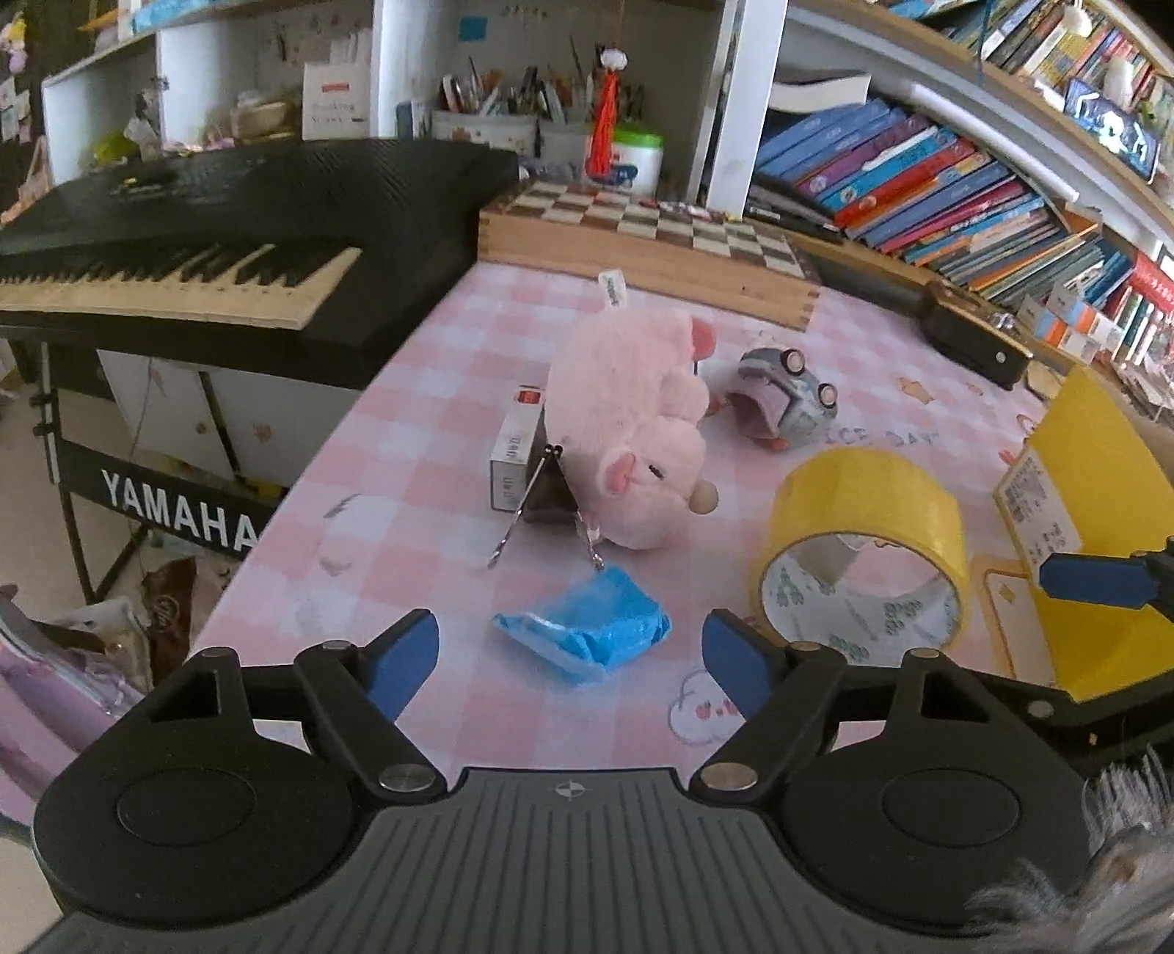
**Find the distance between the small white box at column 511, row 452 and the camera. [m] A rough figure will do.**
It's about 0.23 metres away.

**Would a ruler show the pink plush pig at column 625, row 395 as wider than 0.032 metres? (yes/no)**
yes

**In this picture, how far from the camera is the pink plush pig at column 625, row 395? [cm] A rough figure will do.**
I'd say 21 centimetres.

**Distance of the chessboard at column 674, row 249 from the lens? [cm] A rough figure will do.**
The depth is 39 centimetres.

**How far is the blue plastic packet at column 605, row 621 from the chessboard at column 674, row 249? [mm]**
Best guess: 323 millimetres.

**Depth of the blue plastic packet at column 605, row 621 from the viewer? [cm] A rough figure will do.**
Close to 18 centimetres.

